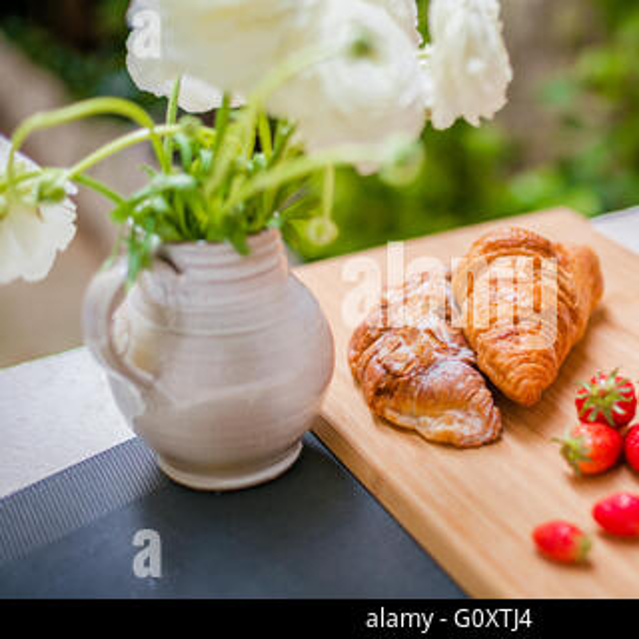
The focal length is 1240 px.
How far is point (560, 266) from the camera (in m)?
0.860
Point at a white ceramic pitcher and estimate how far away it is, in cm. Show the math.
Pixel: (214, 358)
Endpoints: (152, 266), (286, 468)
Span in pixels = √((286 - 152)² + (468 - 266)²) = 242 px
True span ≈ 13.4 cm
Distance from the camera = focal length · true span / span in pixels = 1240 · 13.4 / 242 = 68.7 cm
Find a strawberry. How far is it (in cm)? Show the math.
Pixel: (592, 448)
Endpoints: (562, 452), (622, 444)
Span in pixels = √((622 - 562)² + (452 - 444)²) = 61 px
True span ≈ 3.6 cm
Distance from the camera = focal length · true span / span in pixels = 1240 · 3.6 / 61 = 73.2 cm
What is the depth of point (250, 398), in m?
0.694
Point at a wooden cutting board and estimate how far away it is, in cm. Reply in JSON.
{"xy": [544, 486], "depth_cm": 73.0}
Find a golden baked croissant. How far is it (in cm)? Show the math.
Pixel: (422, 366)
Endpoints: (384, 294), (468, 446)
Span in pixels = √((468 - 384)² + (446 - 294)²) = 174 px
True span ≈ 11.0 cm
Distance from the camera = focal length · true span / span in pixels = 1240 · 11.0 / 174 = 78.4 cm
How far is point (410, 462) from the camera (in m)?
0.752
